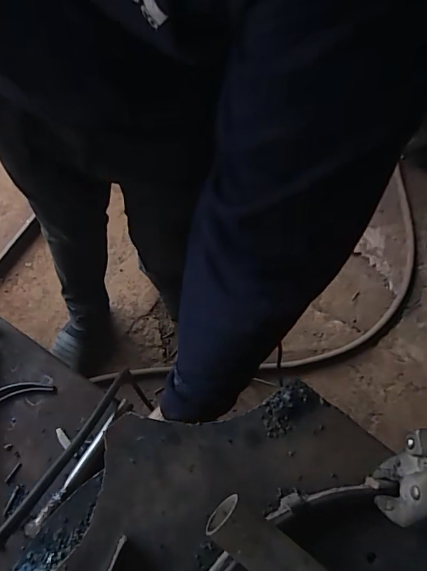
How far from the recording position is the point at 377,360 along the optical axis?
1.27 meters

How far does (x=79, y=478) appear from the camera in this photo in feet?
1.76

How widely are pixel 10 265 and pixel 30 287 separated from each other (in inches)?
3.45

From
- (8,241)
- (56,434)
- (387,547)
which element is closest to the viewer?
(387,547)

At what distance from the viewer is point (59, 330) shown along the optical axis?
112.9 cm

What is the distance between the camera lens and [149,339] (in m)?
1.18

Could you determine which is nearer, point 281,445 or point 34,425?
point 281,445

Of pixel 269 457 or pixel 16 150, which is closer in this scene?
pixel 269 457

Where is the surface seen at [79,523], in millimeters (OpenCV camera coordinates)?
(-101, 183, 288)

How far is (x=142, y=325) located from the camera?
1.19 m

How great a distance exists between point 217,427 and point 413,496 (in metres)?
0.13

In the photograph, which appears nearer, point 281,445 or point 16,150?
point 281,445

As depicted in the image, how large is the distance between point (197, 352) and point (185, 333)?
0.02 metres

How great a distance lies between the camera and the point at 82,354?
104.3cm

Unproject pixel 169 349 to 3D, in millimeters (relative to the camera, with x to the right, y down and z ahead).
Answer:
(-124, 184, 1176)

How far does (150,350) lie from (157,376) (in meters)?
0.08

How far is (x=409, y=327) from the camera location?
1324 mm

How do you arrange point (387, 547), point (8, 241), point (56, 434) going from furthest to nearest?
point (8, 241) → point (56, 434) → point (387, 547)

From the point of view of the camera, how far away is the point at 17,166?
2.170 feet

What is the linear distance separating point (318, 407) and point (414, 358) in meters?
1.09

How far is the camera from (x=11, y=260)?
120.3 centimetres

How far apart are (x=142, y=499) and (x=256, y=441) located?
0.09 meters

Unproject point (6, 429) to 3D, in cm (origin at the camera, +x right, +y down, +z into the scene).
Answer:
(-30.3, 21.1, 56.4)
